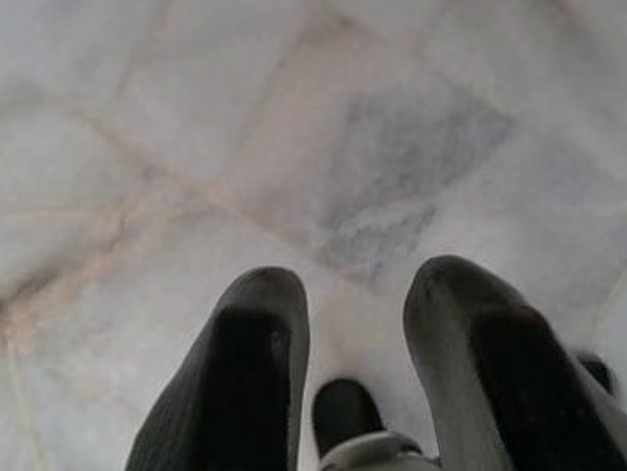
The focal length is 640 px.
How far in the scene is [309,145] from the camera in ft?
2.295

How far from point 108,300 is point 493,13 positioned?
533 mm

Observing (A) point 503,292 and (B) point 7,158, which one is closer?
(A) point 503,292

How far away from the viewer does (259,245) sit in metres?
0.685

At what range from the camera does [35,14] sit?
721 millimetres

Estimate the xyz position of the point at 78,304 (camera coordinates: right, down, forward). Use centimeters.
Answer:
(-24.9, 7.4, 67.3)

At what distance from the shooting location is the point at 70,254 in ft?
2.233

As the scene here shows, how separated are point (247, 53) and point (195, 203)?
0.179 meters

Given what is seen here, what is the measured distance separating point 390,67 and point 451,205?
0.552ft

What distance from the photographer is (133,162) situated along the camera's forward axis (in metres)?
0.695

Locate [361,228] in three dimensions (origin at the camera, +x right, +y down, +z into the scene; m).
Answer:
(0.052, -0.007, 0.688)

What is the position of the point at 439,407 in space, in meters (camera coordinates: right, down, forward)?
(0.017, 0.023, 0.085)

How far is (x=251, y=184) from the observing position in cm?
69.4

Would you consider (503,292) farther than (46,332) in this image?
No

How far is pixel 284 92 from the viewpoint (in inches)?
27.86

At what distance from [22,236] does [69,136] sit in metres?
0.120

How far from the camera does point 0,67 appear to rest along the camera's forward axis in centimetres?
71.0

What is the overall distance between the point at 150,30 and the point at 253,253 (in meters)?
0.279

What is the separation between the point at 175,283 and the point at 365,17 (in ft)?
1.194

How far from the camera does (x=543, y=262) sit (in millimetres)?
684
